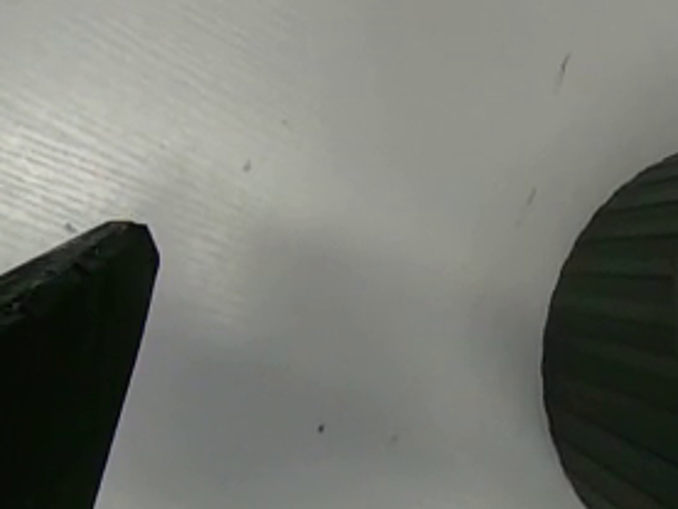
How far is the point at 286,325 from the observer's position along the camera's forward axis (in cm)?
36.0

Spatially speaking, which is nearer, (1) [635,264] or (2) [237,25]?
(1) [635,264]

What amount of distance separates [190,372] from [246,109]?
0.096 metres

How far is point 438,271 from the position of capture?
371 mm

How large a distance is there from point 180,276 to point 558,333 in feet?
0.462

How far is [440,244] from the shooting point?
371 millimetres

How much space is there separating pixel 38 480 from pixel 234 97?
0.817ft

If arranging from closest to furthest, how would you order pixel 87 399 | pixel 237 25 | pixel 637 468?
pixel 87 399 < pixel 637 468 < pixel 237 25

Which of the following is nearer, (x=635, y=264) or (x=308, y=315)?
(x=635, y=264)

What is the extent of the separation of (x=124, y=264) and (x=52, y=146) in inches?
8.36

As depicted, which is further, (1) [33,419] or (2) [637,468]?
(2) [637,468]

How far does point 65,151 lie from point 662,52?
0.783ft

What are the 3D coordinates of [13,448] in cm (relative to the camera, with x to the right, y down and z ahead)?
(-3.5, 2.1, 11.3)

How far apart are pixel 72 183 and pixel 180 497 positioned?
0.379 ft

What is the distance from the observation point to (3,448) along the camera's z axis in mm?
111

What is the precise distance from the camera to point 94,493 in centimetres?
14.0

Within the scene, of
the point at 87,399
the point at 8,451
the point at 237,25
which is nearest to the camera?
the point at 8,451

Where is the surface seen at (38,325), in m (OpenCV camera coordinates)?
(-0.034, 0.008, 0.118)

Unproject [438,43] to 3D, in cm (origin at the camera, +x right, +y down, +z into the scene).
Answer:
(3.9, -8.3, 36.9)

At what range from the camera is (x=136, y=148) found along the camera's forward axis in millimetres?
349

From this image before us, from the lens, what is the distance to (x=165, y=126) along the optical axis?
35.1 cm

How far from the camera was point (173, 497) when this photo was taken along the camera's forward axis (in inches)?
13.92

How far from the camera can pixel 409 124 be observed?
0.368m
